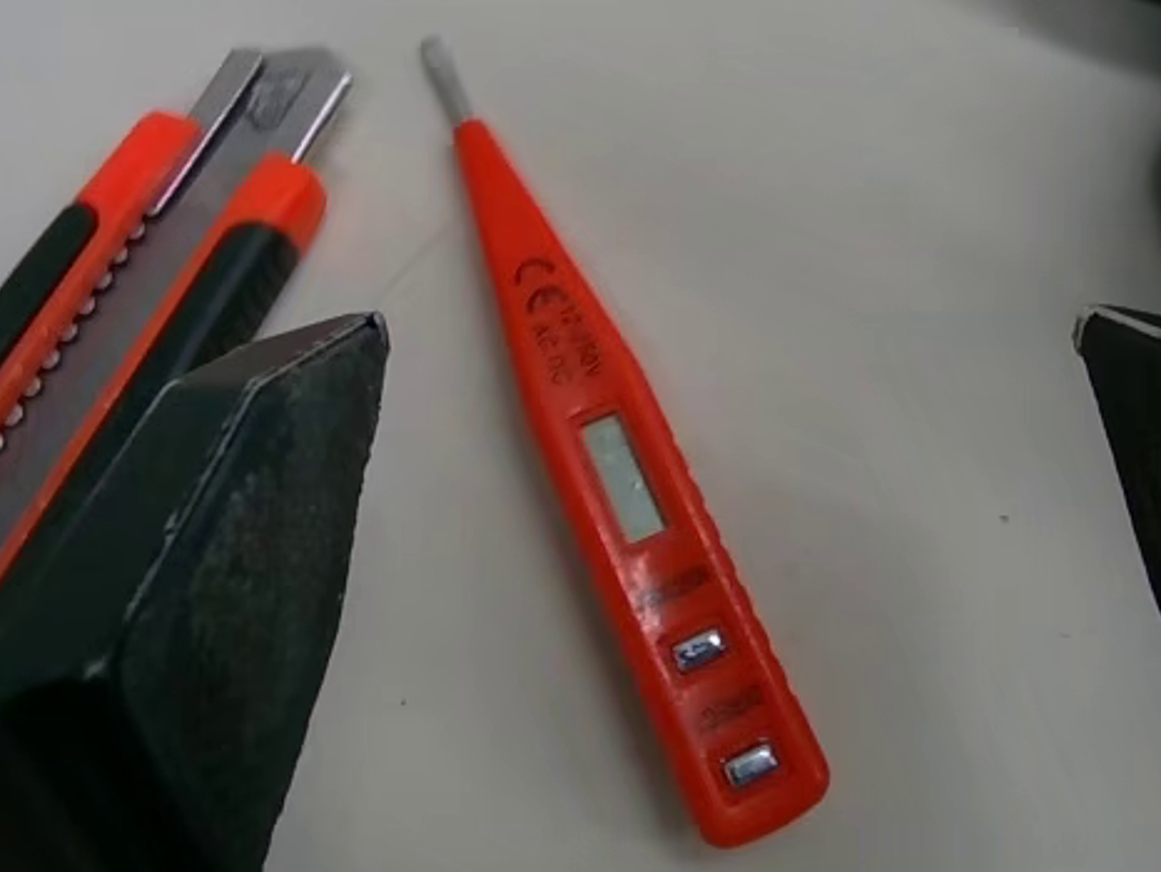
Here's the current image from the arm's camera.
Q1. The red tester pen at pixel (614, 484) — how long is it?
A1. ~11.1 cm

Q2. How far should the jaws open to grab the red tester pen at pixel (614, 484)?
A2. ~1.8 cm

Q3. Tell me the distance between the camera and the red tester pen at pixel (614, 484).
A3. ~13.5 cm

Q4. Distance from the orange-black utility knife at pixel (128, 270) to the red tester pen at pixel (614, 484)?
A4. ~8.3 cm

